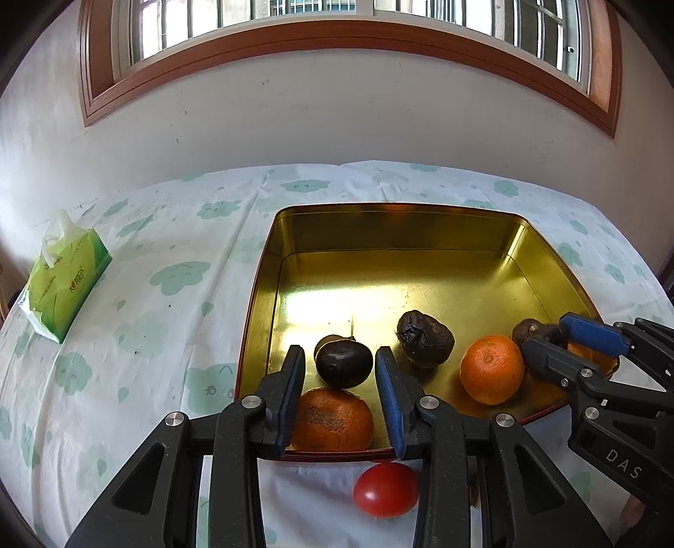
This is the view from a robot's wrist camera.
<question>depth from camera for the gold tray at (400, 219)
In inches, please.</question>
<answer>8.4 inches</answer>
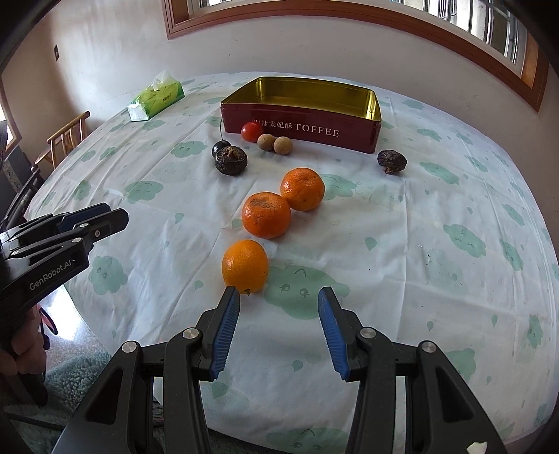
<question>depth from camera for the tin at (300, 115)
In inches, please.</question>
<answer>9.9 inches</answer>
